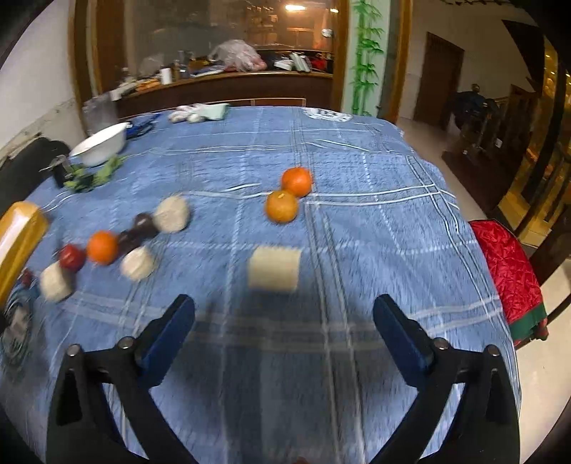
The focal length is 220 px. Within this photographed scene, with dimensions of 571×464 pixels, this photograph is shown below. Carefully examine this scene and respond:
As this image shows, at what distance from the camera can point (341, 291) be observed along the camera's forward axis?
6.26 inches

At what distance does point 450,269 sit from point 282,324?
163mm

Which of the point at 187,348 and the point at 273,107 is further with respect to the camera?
the point at 273,107

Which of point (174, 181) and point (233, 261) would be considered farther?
point (174, 181)

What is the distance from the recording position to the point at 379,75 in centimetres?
72.6

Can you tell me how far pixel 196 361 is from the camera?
4.72 inches

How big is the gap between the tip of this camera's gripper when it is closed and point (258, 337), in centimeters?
3.6

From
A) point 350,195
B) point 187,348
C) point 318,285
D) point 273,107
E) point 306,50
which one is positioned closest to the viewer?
point 187,348

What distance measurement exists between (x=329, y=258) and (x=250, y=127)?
0.337 m

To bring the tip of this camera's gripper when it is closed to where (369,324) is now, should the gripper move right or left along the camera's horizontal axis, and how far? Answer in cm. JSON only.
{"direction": "right", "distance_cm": 6.1}

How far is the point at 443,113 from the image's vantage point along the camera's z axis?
9.374ft

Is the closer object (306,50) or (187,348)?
(187,348)

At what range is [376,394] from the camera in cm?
10.3

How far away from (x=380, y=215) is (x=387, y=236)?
0.030 m

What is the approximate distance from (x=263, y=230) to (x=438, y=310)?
0.551 ft

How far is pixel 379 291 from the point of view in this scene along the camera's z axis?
0.509ft

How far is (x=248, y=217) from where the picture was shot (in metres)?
0.218

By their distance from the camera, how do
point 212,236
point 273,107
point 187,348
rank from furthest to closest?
point 273,107 > point 212,236 > point 187,348

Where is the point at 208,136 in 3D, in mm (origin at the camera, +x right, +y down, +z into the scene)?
(-141, -188, 371)

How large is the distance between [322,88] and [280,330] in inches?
34.16

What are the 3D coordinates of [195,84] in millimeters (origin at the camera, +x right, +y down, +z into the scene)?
(-351, -607, 675)

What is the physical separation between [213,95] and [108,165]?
603 mm

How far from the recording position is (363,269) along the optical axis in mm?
171

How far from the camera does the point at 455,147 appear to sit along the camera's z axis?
2461 mm

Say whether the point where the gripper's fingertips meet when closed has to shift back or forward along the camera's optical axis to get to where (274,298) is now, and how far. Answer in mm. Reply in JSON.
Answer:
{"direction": "forward", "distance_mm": 27}

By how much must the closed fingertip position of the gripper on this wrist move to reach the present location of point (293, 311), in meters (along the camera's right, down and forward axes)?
(0.007, 0.017, 0.020)

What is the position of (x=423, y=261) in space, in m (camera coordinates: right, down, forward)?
(0.132, 0.024, 0.174)
